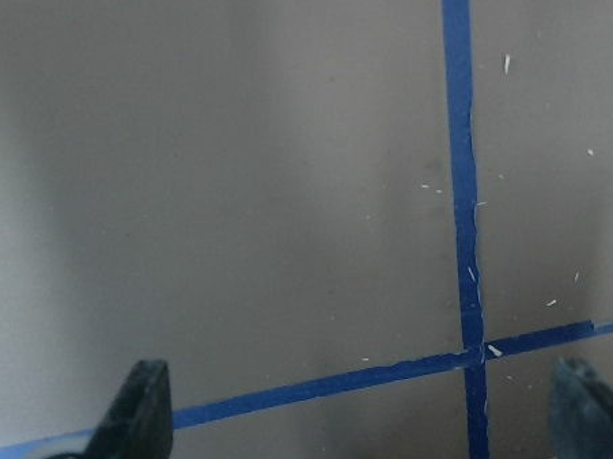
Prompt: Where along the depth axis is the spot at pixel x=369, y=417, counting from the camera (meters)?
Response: 0.285

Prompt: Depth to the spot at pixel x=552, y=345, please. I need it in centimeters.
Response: 28.2

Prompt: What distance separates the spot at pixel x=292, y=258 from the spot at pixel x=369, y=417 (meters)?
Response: 0.088

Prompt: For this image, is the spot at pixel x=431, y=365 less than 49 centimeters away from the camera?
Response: yes

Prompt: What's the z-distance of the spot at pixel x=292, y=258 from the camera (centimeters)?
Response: 24.9

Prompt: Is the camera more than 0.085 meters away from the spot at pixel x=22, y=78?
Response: yes

